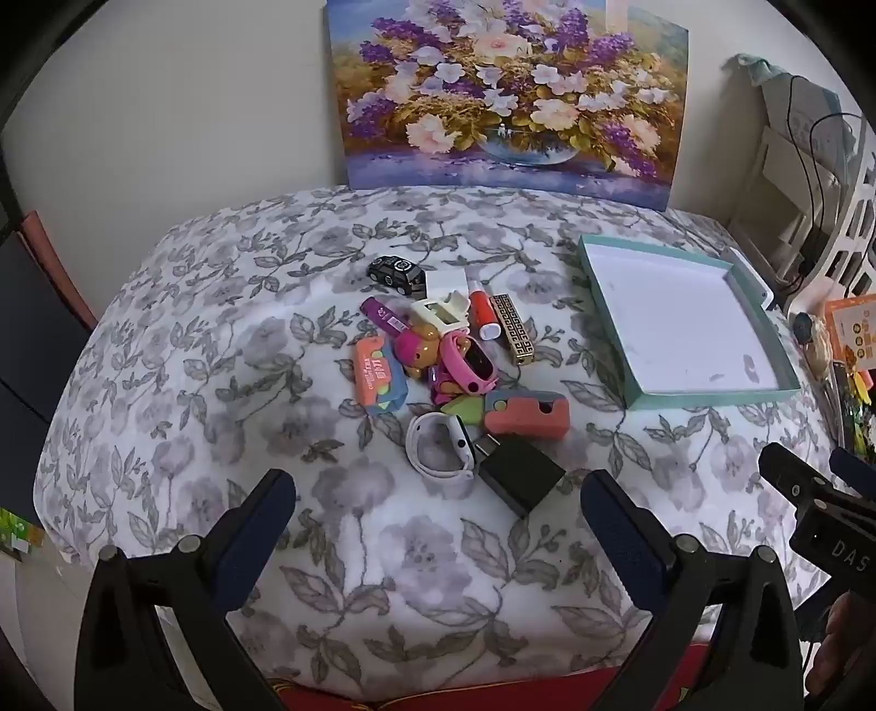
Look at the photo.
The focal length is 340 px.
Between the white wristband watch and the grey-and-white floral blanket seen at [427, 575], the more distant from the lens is the white wristband watch.
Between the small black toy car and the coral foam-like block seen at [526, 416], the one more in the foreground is the coral foam-like block.
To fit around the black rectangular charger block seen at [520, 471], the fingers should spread 4.3 cm.
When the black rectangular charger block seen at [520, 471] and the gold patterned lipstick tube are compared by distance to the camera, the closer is the black rectangular charger block.
